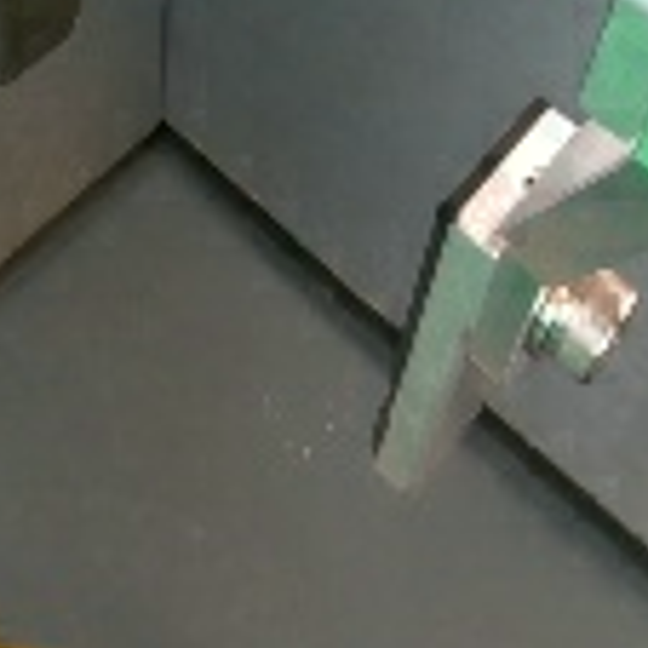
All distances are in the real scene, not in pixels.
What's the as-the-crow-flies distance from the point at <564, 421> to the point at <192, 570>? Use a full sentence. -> From the point at <564, 421> to the point at <192, 570> it is 14.1cm.
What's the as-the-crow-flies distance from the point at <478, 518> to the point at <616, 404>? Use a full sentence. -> From the point at <478, 518> to the point at <616, 404> it is 5.6cm.
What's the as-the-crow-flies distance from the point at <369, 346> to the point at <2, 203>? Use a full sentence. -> From the point at <369, 346> to the point at <2, 203> it is 15.6cm.
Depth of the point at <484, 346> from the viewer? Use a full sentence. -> The distance between the lens and the point at <484, 346> is 12.9cm.
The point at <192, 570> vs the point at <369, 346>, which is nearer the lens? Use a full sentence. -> Of the two, the point at <192, 570> and the point at <369, 346>, the one nearest the camera is the point at <192, 570>.
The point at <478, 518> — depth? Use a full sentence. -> The distance from the camera to the point at <478, 518> is 34.1cm.
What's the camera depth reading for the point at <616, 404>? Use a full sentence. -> Seen from the camera, the point at <616, 404> lies at a depth of 34.0cm.
